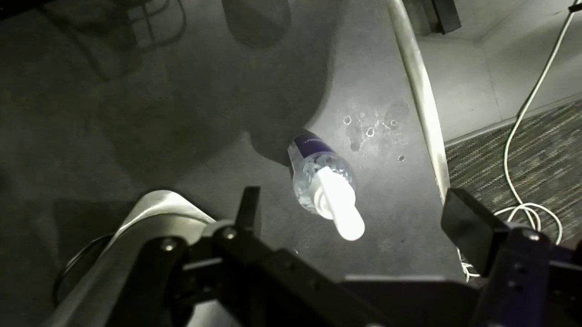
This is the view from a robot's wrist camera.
Looking through the camera, the kettle seen at (102, 284) is about 26.5 centimeters away.
The range from the camera to pixel (17, 29) is 35.0 centimeters.
Measured from the camera, pixel (388, 36) is 36.4 centimeters away.
As the crow flies, the kettle seen at (102, 284) to pixel (204, 34) is 25.9 centimeters.
Checking pixel (61, 197) against pixel (568, 252), the farther from the camera turns out to be pixel (61, 197).
The image puts pixel (245, 165) at a depth of 38.5 centimeters.
The range from the camera to pixel (387, 255) is 41.8 centimeters.
